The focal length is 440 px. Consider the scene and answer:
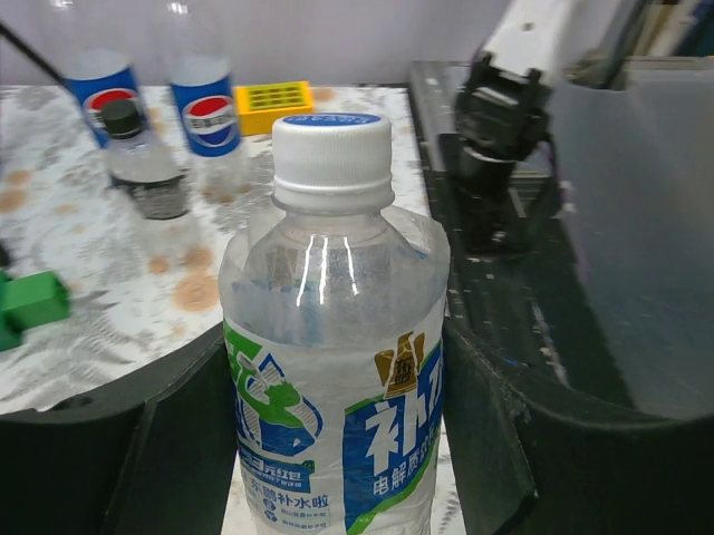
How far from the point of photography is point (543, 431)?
66mm

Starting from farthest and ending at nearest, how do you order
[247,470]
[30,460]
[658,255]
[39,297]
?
[658,255] → [39,297] → [247,470] → [30,460]

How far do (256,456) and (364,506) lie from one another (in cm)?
3.3

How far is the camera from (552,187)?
51.9cm

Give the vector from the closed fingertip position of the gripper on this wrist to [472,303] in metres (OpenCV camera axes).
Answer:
(0.120, 0.013, 0.268)

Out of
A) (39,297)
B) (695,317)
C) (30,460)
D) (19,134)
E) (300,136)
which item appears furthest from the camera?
(19,134)

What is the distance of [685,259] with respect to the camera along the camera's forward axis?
460 millimetres

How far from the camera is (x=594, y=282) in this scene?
43.7cm

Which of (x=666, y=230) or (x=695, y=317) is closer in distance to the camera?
(x=695, y=317)

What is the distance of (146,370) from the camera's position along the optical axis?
0.09 metres

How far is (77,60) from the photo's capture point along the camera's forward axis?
37.0 centimetres

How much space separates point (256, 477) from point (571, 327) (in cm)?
36.5

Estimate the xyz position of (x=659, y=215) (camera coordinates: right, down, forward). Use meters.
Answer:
(0.360, -0.065, 0.500)

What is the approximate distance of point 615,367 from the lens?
0.38 meters

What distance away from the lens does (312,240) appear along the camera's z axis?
4.17 inches

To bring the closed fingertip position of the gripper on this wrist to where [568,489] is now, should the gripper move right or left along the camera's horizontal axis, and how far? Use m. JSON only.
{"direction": "right", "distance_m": 0.032}

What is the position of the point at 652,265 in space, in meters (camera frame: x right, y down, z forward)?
(0.318, -0.006, 0.453)

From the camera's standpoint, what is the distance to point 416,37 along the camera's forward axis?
2.147 ft

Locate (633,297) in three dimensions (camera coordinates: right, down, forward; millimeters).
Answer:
(281, 25, 427)

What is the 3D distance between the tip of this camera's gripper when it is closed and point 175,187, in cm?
28.4

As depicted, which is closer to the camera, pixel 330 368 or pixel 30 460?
pixel 30 460

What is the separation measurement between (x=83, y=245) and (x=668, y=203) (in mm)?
659

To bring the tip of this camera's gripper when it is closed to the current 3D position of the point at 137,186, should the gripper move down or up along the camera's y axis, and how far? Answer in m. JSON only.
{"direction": "up", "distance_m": 0.086}

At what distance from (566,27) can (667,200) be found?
28.4cm

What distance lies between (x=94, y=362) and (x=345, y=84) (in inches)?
21.48

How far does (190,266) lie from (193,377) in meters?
0.36
